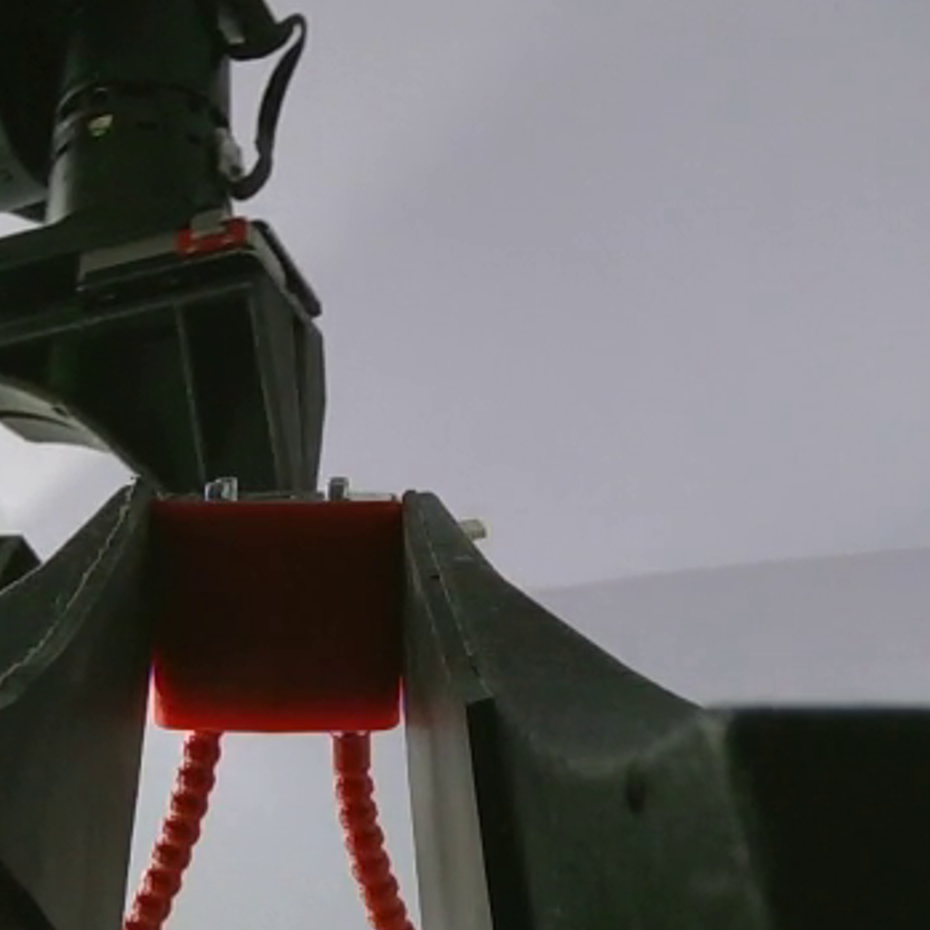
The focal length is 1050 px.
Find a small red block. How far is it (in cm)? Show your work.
Pixel: (278, 592)
Edge pixels: (277, 502), (277, 731)
Apparent size = 731 - 502 = 229 px
Physical size ~ 3.0 cm
Depth = focal length * physical size / apparent size = 1050 * 3.0 / 229 = 13.8 cm
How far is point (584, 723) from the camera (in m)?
0.070
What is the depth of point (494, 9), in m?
0.713
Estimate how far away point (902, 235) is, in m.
0.766
